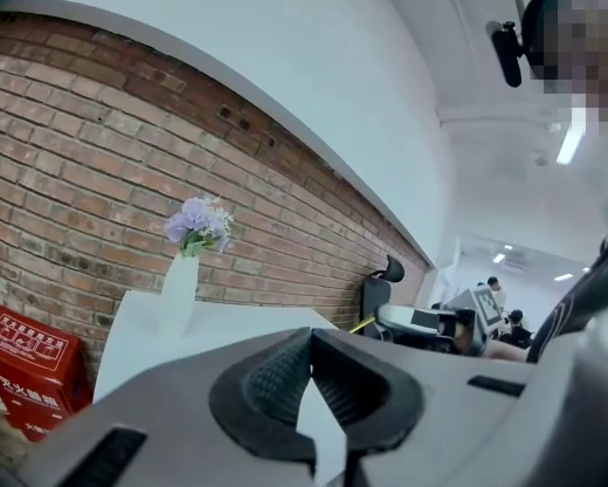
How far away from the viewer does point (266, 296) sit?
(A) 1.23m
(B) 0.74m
B
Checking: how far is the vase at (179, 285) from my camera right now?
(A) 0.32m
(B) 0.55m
A
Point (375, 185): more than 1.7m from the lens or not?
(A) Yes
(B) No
B
